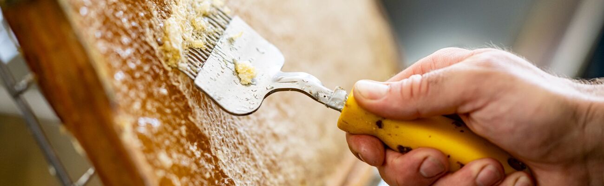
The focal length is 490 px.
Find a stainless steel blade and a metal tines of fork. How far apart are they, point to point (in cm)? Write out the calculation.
Stainless steel blade: at (265, 77), depth: about 25.9 cm
Metal tines of fork: at (211, 42), depth: about 25.5 cm
Offset across the image: about 3.3 cm
Depth offset = 25.9 - 25.5 = 0.4 cm
Distance = sqrt(offset across the image^2 + depth offset^2) = sqrt(3.3^2 + 0.4^2) = 3.3 cm
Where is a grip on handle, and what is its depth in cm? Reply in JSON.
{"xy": [426, 136], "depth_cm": 23.8}
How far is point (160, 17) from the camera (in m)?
0.243
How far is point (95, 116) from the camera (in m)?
0.201
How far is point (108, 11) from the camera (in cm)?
21.4
